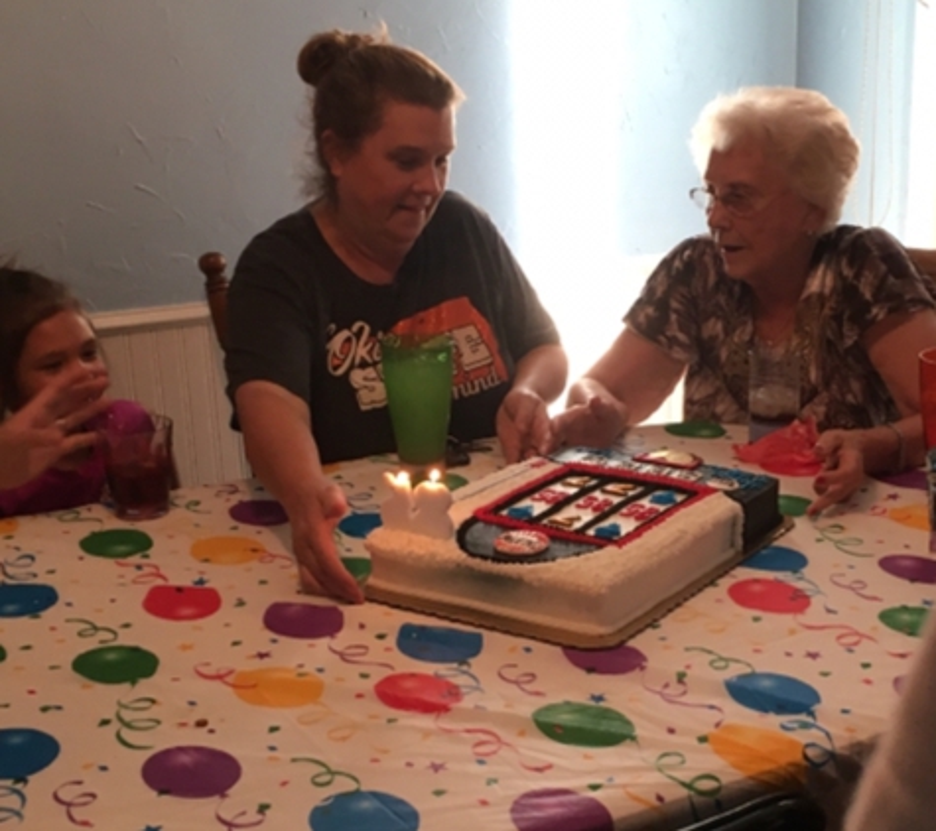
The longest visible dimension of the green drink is 0.16 metres.
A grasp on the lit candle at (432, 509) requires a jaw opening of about 0.04 metres.
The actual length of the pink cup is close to 0.11 metres.
